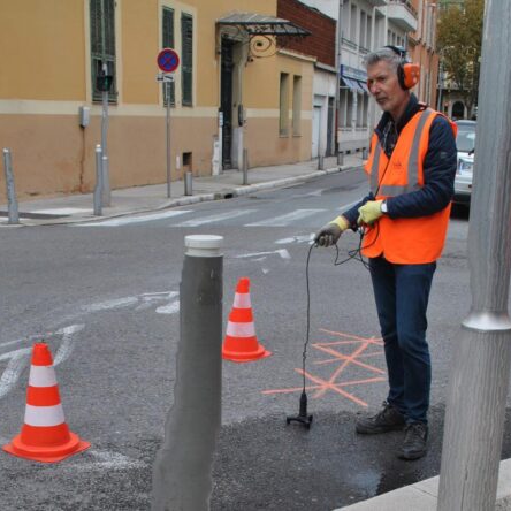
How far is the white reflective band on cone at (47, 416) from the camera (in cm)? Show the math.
Edge pixels: (24, 417), (64, 415)
Actual size ~ 21.3 cm
Size in pixels = sqrt((64 - 24)**2 + (417 - 415)**2) = 40 px
Focal length ~ 730 px
Distance from the camera = focal length * actual size / size in pixels = 730 * 21.3 / 40 = 388.7 cm
